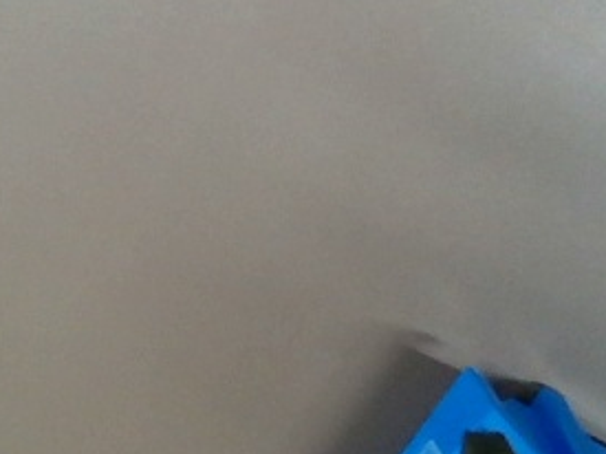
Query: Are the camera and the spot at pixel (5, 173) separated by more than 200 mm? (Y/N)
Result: Y
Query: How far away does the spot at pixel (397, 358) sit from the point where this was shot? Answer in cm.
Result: approx. 56.8 cm
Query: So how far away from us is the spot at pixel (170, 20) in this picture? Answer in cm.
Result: approx. 48.8 cm
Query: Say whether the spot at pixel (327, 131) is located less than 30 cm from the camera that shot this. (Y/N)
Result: N
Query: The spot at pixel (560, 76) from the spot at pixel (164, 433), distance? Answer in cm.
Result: approx. 34.6 cm
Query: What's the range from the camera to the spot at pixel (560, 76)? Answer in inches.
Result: approx. 19.8 in
